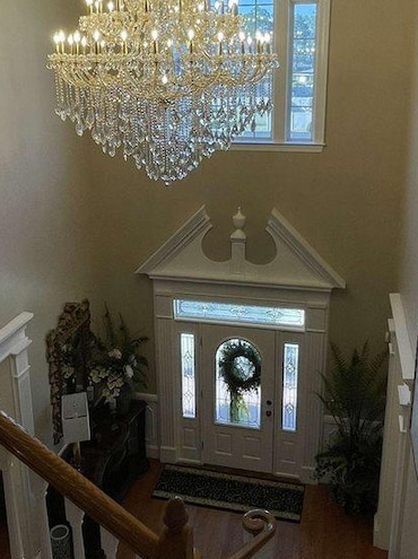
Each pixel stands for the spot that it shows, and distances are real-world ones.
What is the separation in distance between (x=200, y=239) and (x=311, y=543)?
3266mm

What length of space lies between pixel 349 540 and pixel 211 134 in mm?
4700

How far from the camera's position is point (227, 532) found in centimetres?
672

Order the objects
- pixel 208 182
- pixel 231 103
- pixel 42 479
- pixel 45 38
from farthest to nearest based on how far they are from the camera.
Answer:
pixel 208 182 > pixel 45 38 > pixel 231 103 > pixel 42 479

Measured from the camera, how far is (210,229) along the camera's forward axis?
272 inches

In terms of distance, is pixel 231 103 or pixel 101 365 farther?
pixel 101 365

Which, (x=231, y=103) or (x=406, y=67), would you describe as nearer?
(x=231, y=103)

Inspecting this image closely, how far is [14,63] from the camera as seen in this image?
5174 mm

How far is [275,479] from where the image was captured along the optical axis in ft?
24.8

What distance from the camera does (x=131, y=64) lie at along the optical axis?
11.0ft

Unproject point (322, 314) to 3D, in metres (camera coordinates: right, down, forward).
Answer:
(1.20, 0.36, 6.86)

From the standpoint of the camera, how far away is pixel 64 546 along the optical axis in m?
5.85

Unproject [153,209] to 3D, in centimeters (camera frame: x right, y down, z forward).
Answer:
(-61, -77, 698)

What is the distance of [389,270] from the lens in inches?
260

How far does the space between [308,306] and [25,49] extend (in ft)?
12.4

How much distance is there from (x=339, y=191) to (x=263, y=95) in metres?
2.95

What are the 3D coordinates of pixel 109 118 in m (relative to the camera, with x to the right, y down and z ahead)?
(-0.57, -0.93, 3.61)

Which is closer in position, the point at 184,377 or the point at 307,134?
the point at 307,134

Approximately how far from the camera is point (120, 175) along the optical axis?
6.92m

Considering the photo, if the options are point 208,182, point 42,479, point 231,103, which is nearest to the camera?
point 42,479

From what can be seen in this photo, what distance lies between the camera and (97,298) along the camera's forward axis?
732 centimetres

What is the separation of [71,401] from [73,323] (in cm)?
91

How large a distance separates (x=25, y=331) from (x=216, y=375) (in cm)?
252
